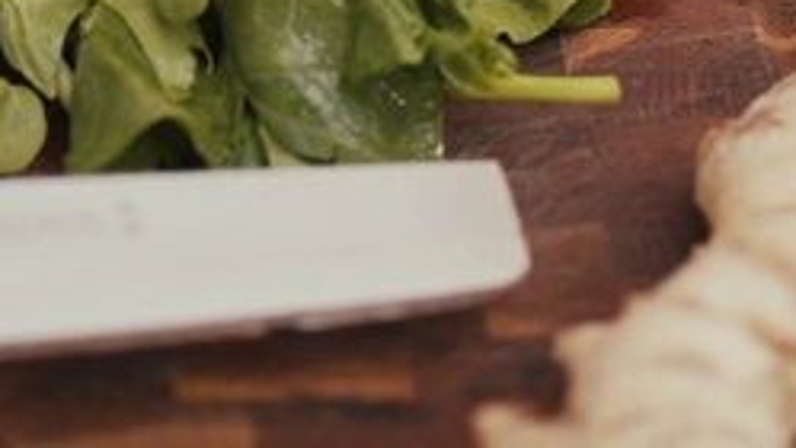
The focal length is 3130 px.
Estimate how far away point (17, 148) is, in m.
0.730
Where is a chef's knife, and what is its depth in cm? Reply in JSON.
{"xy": [139, 257], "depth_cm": 65.9}
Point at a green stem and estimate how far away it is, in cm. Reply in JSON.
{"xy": [557, 88], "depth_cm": 74.8}
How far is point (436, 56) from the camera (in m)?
0.732
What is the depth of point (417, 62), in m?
0.721
